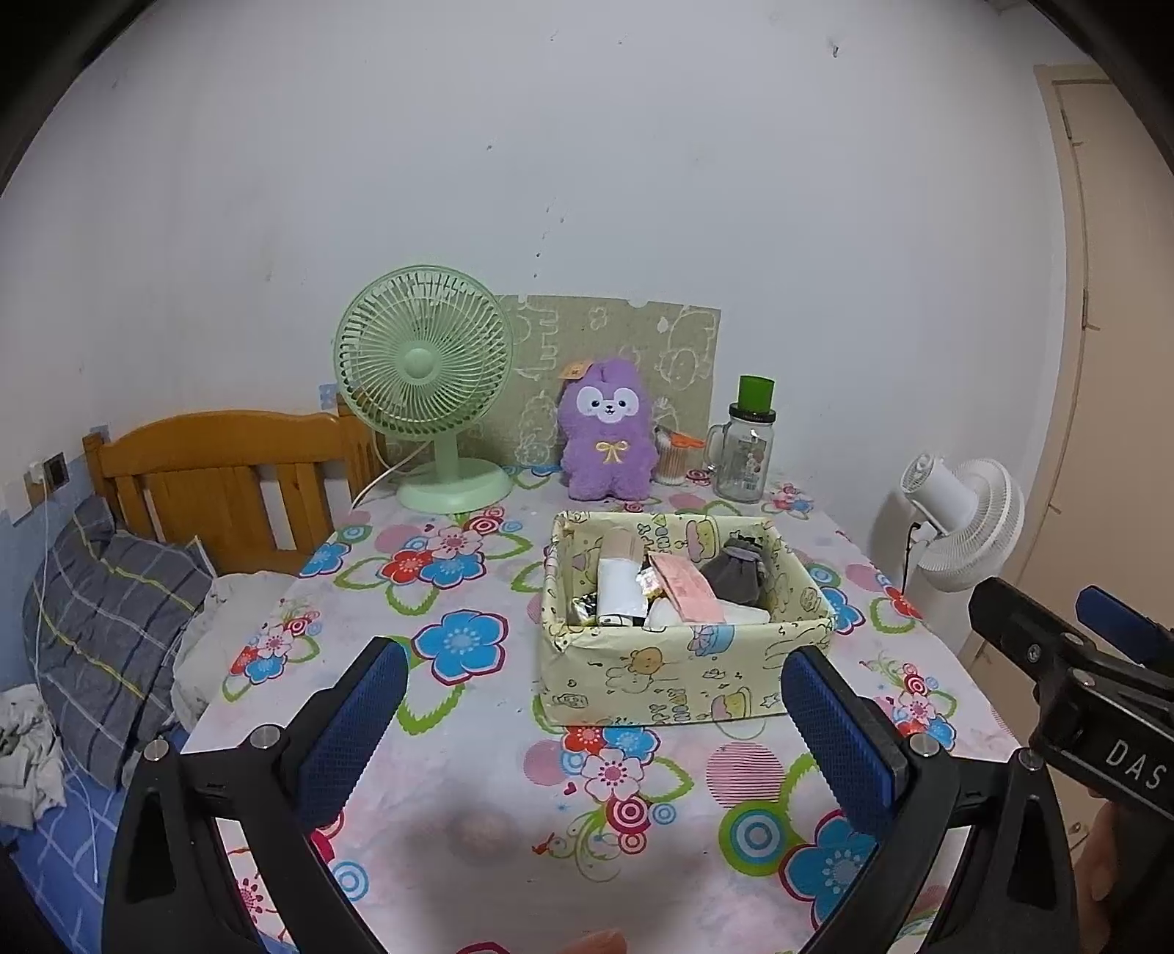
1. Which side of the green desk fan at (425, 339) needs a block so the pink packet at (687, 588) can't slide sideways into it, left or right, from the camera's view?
Right
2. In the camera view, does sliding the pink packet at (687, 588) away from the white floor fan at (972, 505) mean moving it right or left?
Left
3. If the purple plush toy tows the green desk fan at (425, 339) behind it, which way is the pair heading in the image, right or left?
Right
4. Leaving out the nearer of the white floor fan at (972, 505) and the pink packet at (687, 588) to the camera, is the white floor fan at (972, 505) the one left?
Yes
